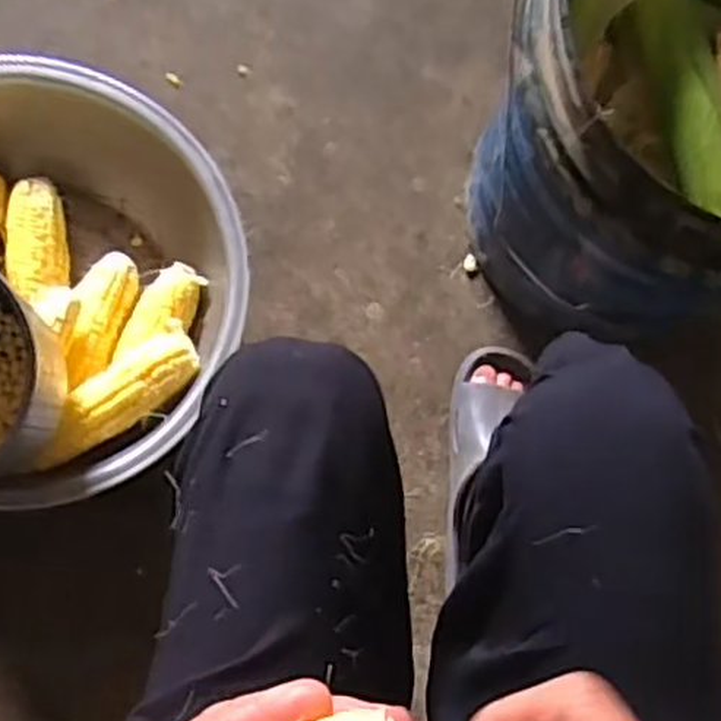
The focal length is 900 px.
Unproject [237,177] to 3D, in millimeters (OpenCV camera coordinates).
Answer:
(-112, -161, 859)

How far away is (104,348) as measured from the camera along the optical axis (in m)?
0.795

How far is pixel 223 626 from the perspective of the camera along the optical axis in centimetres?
43.1

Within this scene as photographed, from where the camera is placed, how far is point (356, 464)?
47.8 centimetres

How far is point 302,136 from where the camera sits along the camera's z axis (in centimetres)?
89.8

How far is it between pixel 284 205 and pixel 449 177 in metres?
0.161

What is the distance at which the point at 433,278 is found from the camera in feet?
2.890

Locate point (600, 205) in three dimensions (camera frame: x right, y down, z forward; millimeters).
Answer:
(153, -95, 591)

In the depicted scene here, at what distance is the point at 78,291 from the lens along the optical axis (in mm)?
789

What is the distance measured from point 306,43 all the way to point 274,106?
2.82 inches

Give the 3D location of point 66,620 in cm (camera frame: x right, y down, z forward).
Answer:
(-25.9, 23.3, 77.9)

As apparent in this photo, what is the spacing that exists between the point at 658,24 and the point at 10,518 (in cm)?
64.8

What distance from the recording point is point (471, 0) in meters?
0.919

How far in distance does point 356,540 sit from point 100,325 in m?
0.407

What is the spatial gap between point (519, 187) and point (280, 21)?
0.352m

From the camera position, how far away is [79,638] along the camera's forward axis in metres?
0.777

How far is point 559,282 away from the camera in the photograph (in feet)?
2.349
